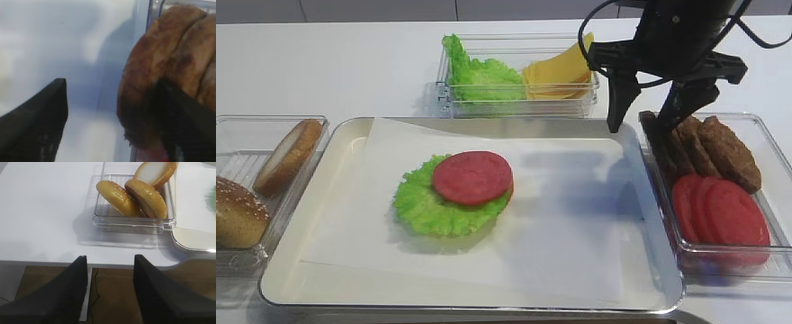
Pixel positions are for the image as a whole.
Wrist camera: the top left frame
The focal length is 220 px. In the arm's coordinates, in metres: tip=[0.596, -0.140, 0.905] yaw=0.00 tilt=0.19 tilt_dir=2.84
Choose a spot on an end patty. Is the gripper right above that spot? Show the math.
End patty: at (146, 83)
Going straight down, the gripper lands at: (127, 54)
Gap right in the picture ~ 0.019 m
Gap up in the picture ~ 0.012 m (as if seen from straight overhead; perspective puts the point's pixel below the landing spot)
Picture right, in the arm's axes = (cos(yaw), sin(yaw)) = (cos(0.00), sin(0.00)) = (1.000, 0.000)
Picture up, in the arm's axes = (-sin(yaw), cos(yaw)) = (0.000, 1.000)
Move = gap right * picture right + gap up * picture up = 0.019 * (1.000, 0.000) + 0.012 * (0.000, 1.000) = (0.019, 0.012) m
Goal = tip + move = (0.596, -0.140) + (0.019, 0.012) = (0.615, -0.128) m
Length of the move = sqrt(0.019**2 + 0.012**2) = 0.022 m
Lined up (within 0.02 m)? 0.022 >= 0.02, so no
